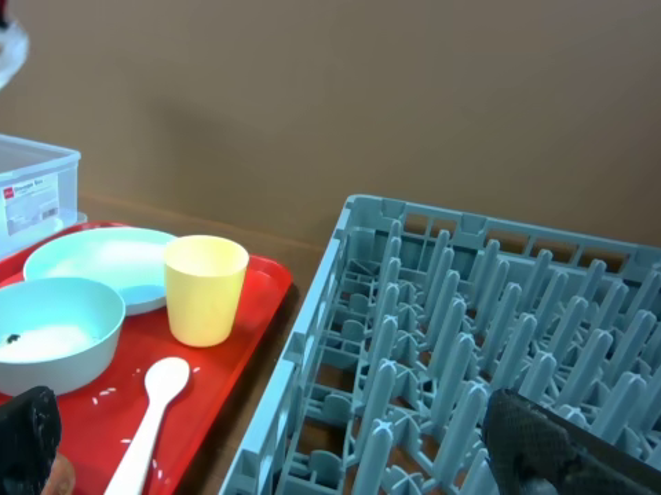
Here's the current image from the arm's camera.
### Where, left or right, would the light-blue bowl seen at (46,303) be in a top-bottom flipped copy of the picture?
left

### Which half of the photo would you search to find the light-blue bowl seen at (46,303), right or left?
left

